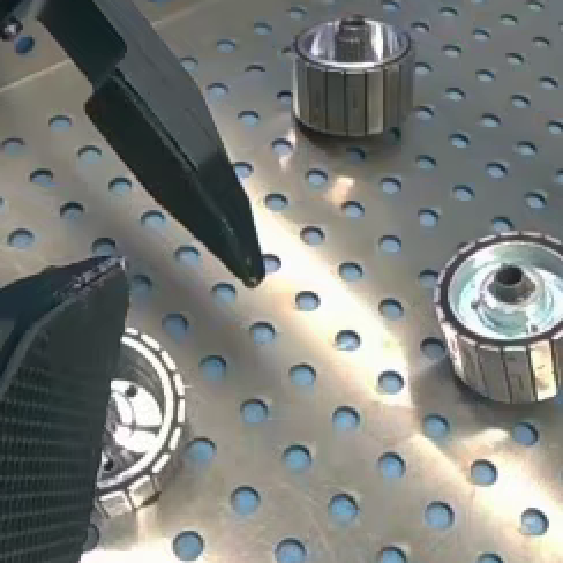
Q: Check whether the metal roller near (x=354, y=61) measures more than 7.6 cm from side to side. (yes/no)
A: no
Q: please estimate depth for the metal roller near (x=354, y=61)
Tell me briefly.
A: Around 28 cm.
